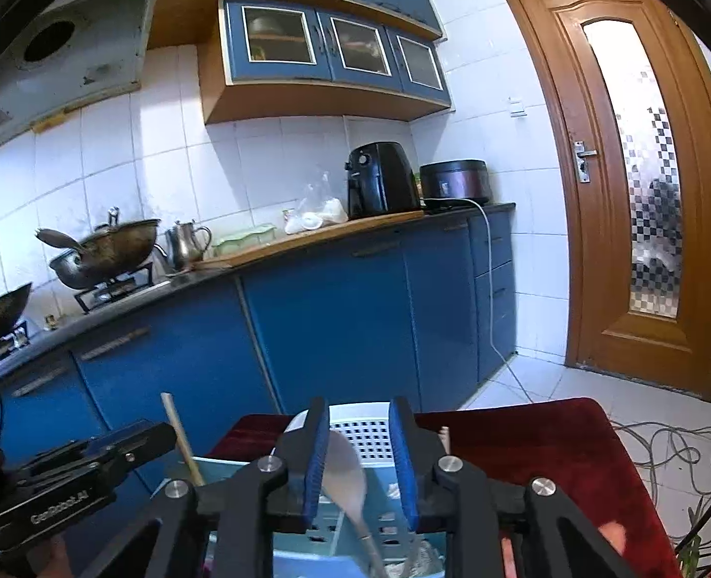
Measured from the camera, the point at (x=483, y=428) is 0.340 m away.
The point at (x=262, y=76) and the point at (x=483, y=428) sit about 1.029 m from each other.
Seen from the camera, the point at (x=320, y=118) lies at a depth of 1.241 m.
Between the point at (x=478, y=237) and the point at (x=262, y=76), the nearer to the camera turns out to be the point at (x=262, y=76).
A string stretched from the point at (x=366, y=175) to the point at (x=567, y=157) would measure 0.853 m.
